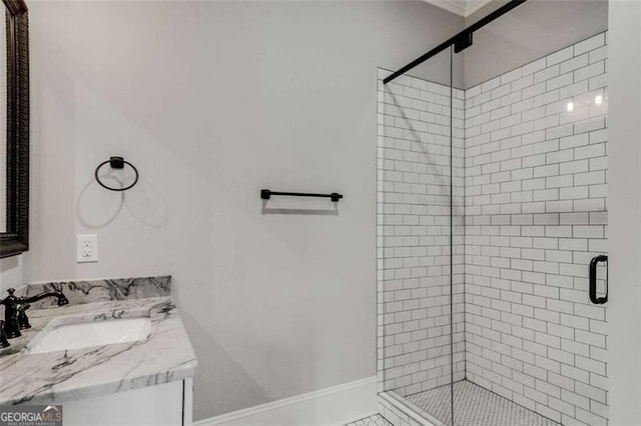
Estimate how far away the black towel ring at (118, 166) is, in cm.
162.7
